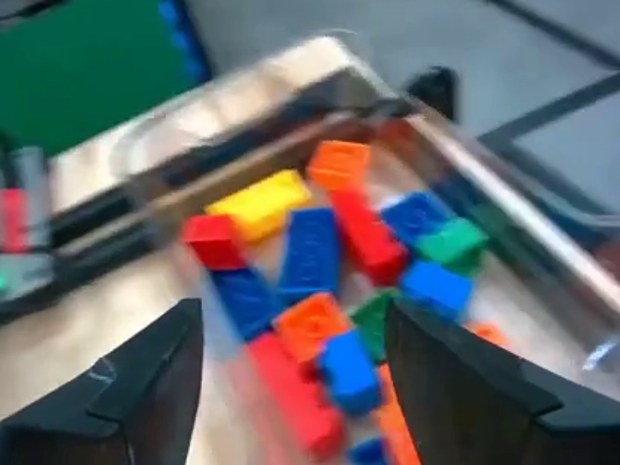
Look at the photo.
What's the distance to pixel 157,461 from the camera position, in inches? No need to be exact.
around 3 inches
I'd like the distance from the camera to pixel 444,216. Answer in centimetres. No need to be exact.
around 31 centimetres
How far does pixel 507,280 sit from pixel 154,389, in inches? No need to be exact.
around 11 inches
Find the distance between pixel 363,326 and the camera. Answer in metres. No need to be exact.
around 0.27 metres
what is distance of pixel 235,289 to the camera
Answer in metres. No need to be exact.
around 0.30 metres
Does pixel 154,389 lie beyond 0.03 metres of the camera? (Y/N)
Y
